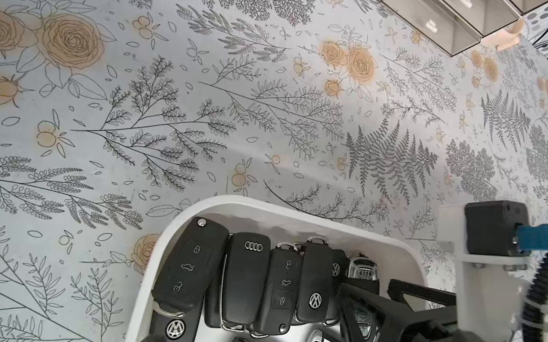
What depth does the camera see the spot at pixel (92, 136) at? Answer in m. 0.236
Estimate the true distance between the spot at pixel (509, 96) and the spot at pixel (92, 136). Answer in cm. 61.4
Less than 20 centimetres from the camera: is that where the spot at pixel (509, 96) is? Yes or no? No
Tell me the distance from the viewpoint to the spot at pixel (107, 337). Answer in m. 0.224
